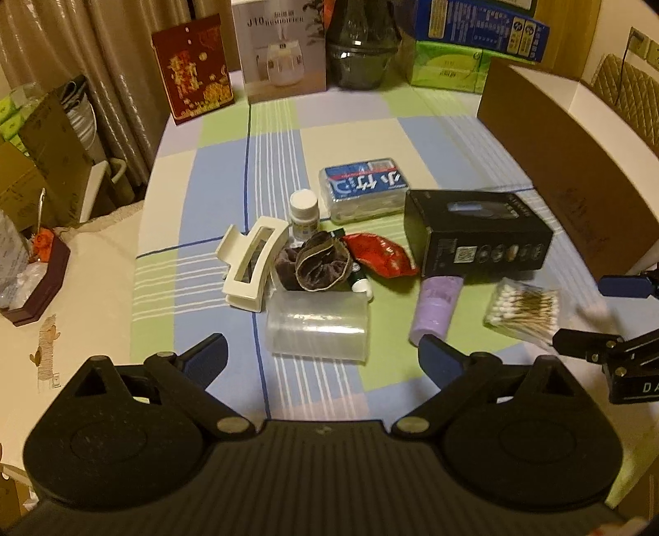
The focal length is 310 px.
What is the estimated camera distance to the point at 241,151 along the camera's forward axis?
0.38 m

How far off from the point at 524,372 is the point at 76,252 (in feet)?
3.08

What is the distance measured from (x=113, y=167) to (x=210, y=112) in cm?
119.9

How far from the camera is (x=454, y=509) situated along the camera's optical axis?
0.04 m

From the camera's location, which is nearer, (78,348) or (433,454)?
(433,454)

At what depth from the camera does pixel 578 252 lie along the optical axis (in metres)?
0.27

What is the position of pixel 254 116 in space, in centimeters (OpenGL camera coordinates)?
(-10.7, 22.6, -42.7)

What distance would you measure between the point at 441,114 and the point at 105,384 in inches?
20.34

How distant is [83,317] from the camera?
1.782 feet

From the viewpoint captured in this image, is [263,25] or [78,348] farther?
[78,348]

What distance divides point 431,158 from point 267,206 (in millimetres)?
216

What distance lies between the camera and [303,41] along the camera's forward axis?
14.90 inches

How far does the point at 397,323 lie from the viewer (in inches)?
9.55

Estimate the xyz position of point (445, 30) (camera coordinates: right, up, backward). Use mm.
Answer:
(206, 392, -378)

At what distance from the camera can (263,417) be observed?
0.20 metres

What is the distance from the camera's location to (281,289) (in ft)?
0.81

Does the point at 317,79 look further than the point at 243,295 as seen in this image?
Yes
